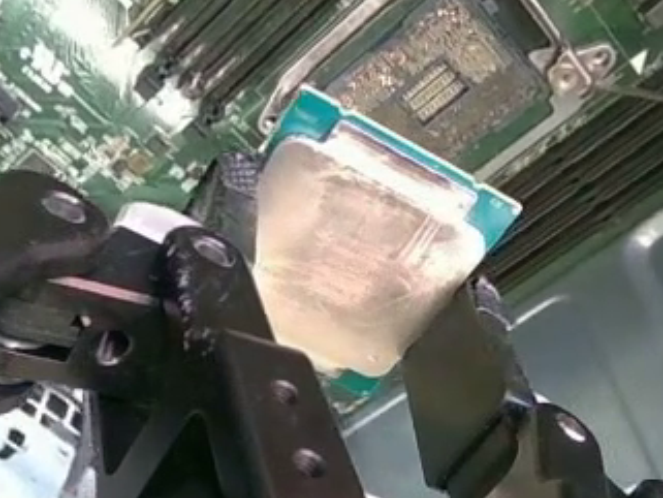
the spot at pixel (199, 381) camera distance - 4 in
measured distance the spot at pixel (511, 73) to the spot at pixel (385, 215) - 6 in
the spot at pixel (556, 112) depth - 11 in
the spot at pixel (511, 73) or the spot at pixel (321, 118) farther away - the spot at pixel (511, 73)
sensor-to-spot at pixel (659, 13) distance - 10 in
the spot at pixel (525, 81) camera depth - 11 in
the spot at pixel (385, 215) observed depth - 6 in
